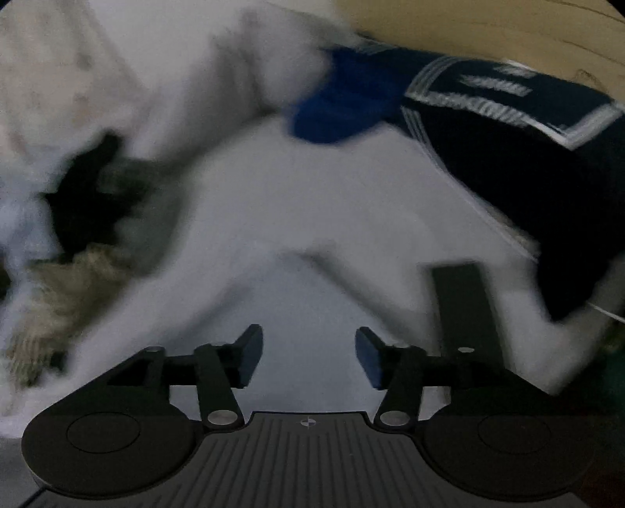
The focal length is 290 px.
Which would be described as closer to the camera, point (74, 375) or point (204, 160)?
point (74, 375)

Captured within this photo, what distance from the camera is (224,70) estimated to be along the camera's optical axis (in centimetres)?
68.8

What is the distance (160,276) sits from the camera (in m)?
0.443

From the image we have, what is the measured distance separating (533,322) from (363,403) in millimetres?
201

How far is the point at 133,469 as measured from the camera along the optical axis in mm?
35

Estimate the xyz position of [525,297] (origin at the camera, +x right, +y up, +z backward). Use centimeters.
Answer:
(24.3, -3.8, -26.1)

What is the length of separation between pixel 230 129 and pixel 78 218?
1.681 ft

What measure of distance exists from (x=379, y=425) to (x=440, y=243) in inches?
13.25

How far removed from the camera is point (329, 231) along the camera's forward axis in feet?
1.369

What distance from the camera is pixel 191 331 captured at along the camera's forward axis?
13.60 inches

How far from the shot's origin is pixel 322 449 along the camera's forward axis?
0.048m

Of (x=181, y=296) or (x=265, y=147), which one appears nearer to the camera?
(x=181, y=296)

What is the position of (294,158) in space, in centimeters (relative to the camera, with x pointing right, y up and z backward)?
(-3.1, 22.4, -59.8)

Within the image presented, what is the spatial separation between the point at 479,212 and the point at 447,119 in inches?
7.19

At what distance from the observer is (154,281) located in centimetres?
43.9

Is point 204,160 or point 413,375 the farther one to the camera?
point 204,160

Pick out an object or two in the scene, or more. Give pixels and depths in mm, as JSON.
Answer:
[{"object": "tan cloth", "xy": [63, 297], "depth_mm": 370}, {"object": "white bed sheet", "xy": [297, 188], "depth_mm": 513}, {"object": "bright blue garment", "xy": [332, 117], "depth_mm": 634}, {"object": "pale garment", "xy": [313, 281], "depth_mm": 361}, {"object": "dark flat slab", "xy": [465, 309], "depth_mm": 282}]

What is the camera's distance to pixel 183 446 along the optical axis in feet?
0.146
